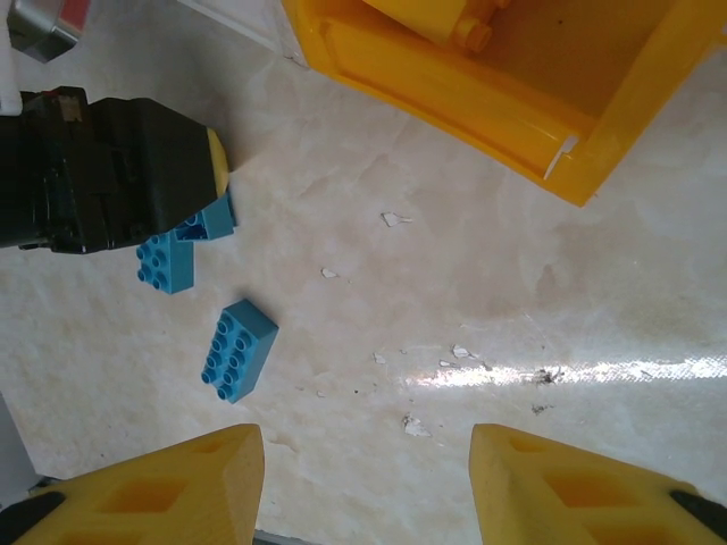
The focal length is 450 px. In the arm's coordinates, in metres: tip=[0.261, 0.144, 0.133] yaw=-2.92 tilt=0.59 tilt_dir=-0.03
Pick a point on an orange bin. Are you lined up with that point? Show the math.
Orange bin: at (454, 92)
Where the gripper would land: (519, 283)
Error right in the image ~ -0.017 m
Error up in the image ~ 0.075 m
Image right, in the arm's axes = (cos(yaw), sin(yaw)) = (cos(-2.92), sin(-2.92)) = (-0.976, -0.220)
Image up, in the arm's axes = (-sin(yaw), cos(yaw)) = (0.220, -0.976)
Move = error right * image right + error up * image up = -0.017 * (-0.976, -0.220) + 0.075 * (0.220, -0.976) = (0.033, -0.069) m
Target = tip + move = (0.261, 0.144) + (0.033, -0.069) = (0.294, 0.075) m
Length of the move = sqrt(0.033**2 + (-0.069)**2) = 0.076 m
Lined up (within 0.02 m)? 0.076 >= 0.02, so no
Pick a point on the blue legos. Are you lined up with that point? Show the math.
Blue legos: at (166, 265)
Where the gripper would land: (519, 283)
Error right in the image ~ -0.213 m
Error up in the image ~ -0.019 m, ignoring height (the point only appears above the landing spot because of the viewpoint)
Image right, in the arm's axes = (cos(yaw), sin(yaw)) = (cos(-2.92), sin(-2.92)) = (-0.976, -0.220)
Image up, in the arm's axes = (-sin(yaw), cos(yaw)) = (0.220, -0.976)
Move = error right * image right + error up * image up = -0.213 * (-0.976, -0.220) + (-0.019) * (0.220, -0.976) = (0.204, 0.065) m
Target = tip + move = (0.261, 0.144) + (0.204, 0.065) = (0.465, 0.209) m
Length of the move = sqrt(0.204**2 + 0.065**2) = 0.214 m
Lined up (within 0.02 m)? 0.214 >= 0.02, so no
